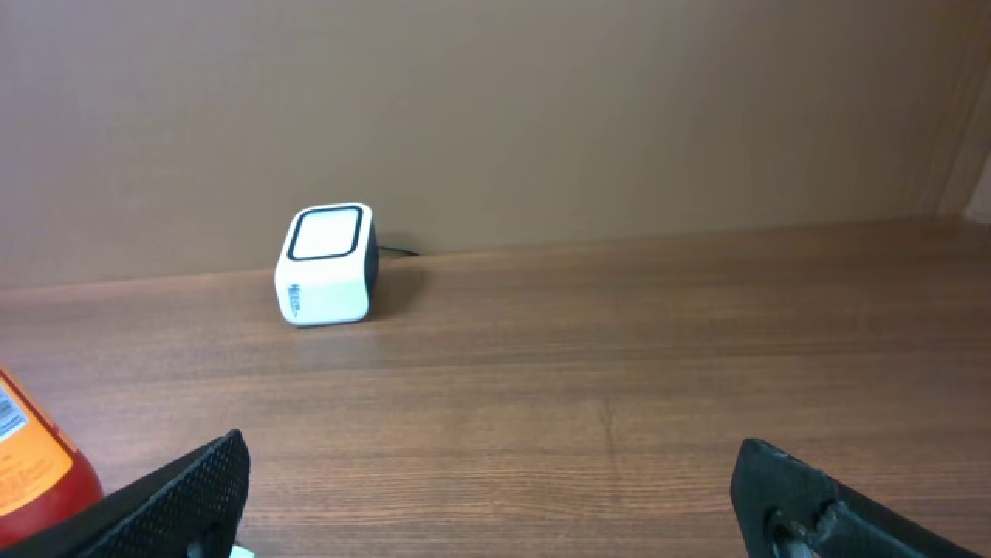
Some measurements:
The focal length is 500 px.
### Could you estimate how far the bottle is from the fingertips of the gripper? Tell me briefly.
Estimated at 30.8 centimeters.

